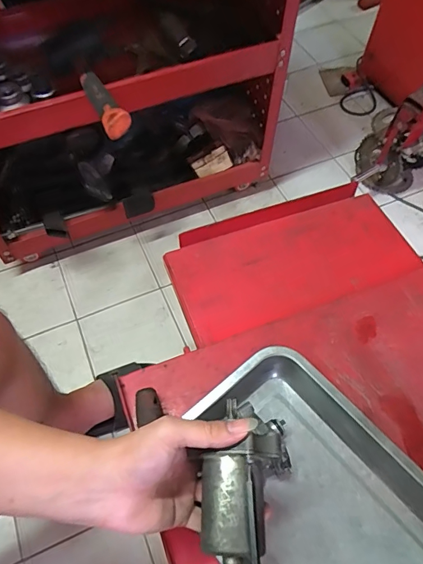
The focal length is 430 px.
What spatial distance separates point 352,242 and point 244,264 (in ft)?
0.570

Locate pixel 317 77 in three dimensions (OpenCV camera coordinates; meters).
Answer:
(0.352, -0.680, 1.412)

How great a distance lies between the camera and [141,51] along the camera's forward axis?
853 millimetres

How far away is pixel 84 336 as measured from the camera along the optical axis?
3.021ft

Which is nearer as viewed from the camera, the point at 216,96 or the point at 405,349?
the point at 405,349

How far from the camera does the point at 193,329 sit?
1.910 feet

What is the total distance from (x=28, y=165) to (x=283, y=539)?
0.890 meters

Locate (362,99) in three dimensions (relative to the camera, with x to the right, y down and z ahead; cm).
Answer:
(47.2, -57.4, 134.3)

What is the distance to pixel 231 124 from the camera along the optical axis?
101.7cm

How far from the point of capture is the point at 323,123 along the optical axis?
1292 millimetres

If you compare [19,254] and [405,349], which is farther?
[19,254]

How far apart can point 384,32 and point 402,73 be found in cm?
16.3

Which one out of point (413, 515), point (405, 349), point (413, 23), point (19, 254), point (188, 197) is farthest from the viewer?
point (413, 23)

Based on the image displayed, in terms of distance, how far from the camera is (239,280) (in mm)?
630

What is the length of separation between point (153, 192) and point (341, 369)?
0.639 meters

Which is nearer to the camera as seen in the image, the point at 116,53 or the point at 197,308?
the point at 197,308

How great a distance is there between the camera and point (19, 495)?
30.3cm

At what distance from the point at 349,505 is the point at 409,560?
0.071 m

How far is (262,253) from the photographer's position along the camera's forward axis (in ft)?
2.160

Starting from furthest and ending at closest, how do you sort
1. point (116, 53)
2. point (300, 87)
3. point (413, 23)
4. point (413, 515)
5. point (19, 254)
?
point (300, 87)
point (413, 23)
point (19, 254)
point (116, 53)
point (413, 515)

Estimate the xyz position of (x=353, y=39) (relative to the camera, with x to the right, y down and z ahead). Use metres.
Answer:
(0.488, -0.841, 1.471)

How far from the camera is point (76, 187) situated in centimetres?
97.6

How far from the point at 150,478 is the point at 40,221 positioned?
2.402ft
